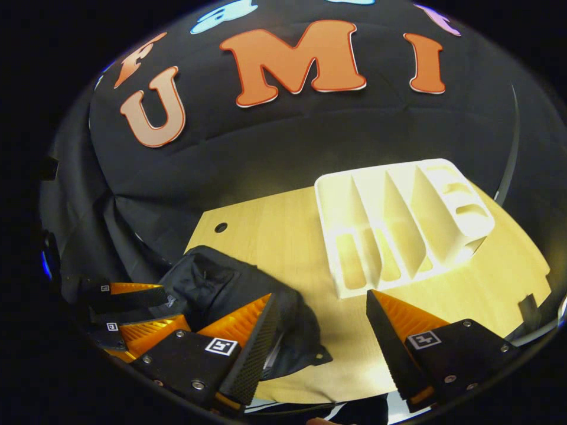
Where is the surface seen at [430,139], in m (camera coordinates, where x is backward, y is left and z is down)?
(-0.455, -0.485, -0.297)

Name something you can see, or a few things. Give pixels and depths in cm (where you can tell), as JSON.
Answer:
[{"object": "schoolbag", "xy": [219, 280]}, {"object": "bookshelf", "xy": [402, 221]}, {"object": "table", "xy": [290, 230], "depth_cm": 50.1}]

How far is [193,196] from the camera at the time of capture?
66.3 cm

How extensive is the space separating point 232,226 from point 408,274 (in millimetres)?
517

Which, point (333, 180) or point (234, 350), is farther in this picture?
point (333, 180)

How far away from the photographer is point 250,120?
18.03 inches

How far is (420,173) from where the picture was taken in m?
0.311

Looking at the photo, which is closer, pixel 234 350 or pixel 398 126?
pixel 234 350

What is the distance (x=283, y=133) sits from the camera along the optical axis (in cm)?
49.1

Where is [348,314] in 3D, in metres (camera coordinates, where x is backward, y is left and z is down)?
(-0.274, -0.107, 0.205)

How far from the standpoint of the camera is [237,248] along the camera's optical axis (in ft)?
1.672

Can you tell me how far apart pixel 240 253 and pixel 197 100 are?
1.622 feet

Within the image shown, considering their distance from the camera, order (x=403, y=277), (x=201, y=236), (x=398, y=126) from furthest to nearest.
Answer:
1. (x=201, y=236)
2. (x=398, y=126)
3. (x=403, y=277)

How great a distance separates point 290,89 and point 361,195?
349 millimetres

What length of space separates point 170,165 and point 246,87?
37.9 cm

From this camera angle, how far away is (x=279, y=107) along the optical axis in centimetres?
42.8

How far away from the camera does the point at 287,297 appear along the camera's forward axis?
1.013 ft

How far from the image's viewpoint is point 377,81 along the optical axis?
34.0 cm
